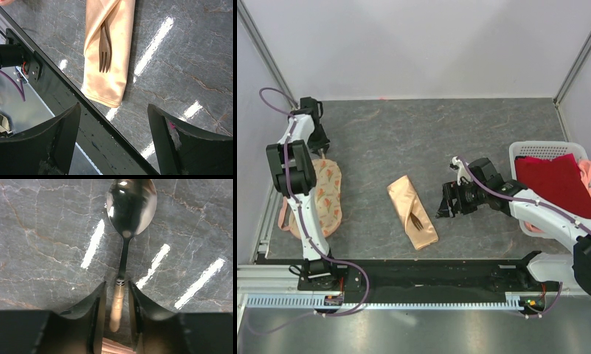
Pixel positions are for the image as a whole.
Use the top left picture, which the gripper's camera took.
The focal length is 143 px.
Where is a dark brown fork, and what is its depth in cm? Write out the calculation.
Location: (103, 51)
Endpoints: (105, 21), (105, 72)
Size in pixels = 72 - 21 = 51 px
Physical size ~ 7.9 cm
Distance = focal length * physical size / size in pixels = 143 * 7.9 / 51 = 22.2 cm
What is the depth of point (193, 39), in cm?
17.2
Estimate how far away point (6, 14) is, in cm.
43.8
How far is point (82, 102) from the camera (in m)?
0.33
